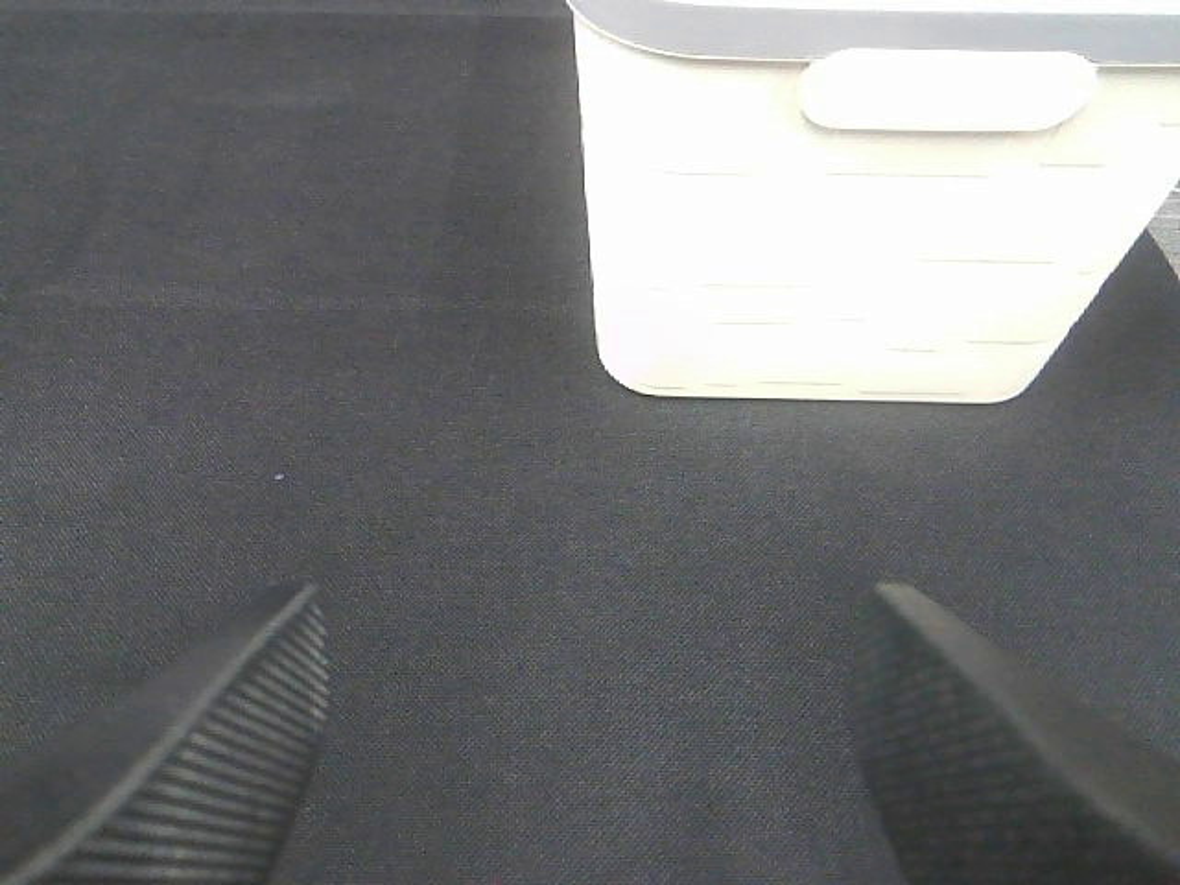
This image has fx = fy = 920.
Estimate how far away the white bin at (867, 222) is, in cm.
33.6
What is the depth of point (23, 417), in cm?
44.4
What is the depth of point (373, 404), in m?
0.450
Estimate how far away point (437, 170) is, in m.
0.564
